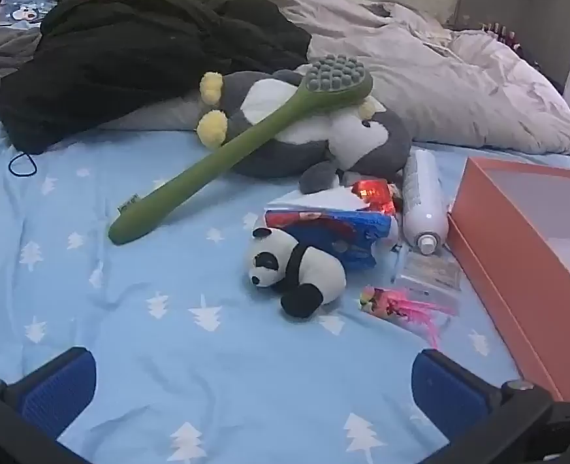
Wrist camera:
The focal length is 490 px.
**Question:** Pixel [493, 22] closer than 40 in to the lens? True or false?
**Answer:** false

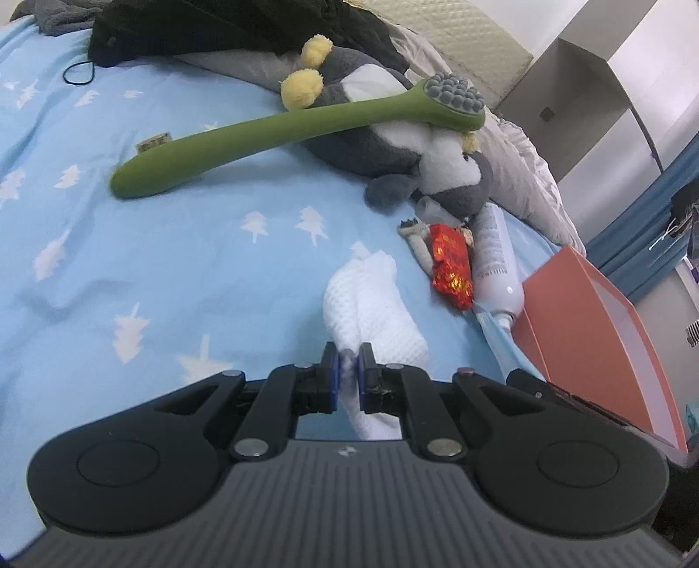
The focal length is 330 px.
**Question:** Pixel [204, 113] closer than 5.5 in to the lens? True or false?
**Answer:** false

